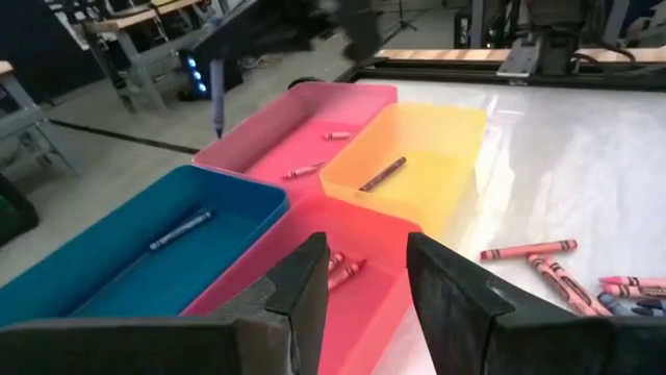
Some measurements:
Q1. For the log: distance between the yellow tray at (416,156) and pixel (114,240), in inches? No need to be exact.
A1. Somewhere around 15 in.

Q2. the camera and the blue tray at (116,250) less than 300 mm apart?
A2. no

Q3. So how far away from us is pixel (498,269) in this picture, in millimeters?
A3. Around 308 mm.

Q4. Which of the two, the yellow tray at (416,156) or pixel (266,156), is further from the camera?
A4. Pixel (266,156), I'd say.

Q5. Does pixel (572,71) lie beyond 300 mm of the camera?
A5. yes

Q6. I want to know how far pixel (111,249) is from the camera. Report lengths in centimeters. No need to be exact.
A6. Approximately 39 cm.

